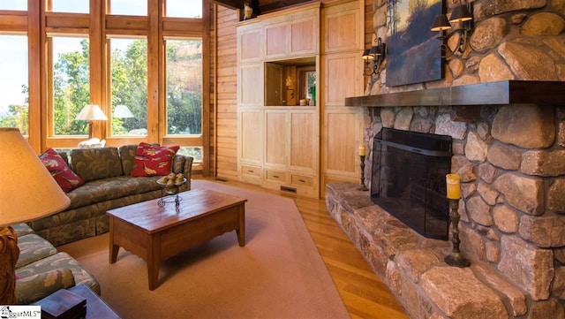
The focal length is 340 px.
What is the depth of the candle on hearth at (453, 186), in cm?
214.1
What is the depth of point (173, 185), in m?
2.887
